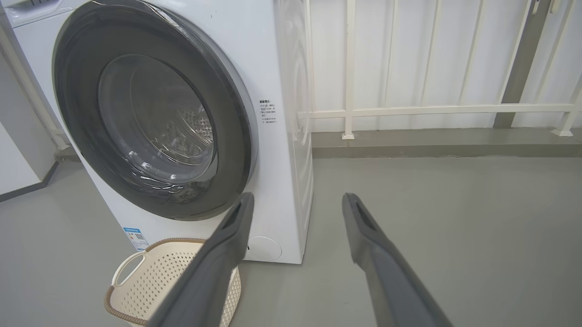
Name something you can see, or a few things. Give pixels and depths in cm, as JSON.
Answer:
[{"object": "white railing", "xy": [437, 110], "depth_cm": 111.9}, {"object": "machine", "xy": [291, 136], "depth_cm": 47.8}]

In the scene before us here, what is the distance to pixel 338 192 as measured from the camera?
37.28 inches

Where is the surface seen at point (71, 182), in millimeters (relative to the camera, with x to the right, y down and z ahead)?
(-1388, 123, 1368)

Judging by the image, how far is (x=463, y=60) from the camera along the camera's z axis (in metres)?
1.023

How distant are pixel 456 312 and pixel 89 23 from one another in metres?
0.936

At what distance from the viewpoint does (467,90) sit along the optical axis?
1.081 m

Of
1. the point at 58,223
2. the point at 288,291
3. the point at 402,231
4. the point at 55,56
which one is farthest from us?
the point at 58,223

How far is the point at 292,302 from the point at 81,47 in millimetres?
710

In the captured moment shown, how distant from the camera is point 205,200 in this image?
51.3 cm

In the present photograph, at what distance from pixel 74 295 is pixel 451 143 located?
162.5 centimetres

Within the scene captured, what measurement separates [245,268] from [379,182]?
66.7cm

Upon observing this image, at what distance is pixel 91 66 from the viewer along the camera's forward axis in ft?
1.416

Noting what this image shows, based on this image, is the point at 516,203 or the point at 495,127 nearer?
the point at 516,203

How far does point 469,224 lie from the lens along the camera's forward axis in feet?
2.316

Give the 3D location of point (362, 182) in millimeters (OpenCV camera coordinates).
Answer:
(325, 89, 998)

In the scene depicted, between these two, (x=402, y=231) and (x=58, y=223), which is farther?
(x=58, y=223)

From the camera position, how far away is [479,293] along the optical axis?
1.661 feet

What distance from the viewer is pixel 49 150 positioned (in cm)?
150.4
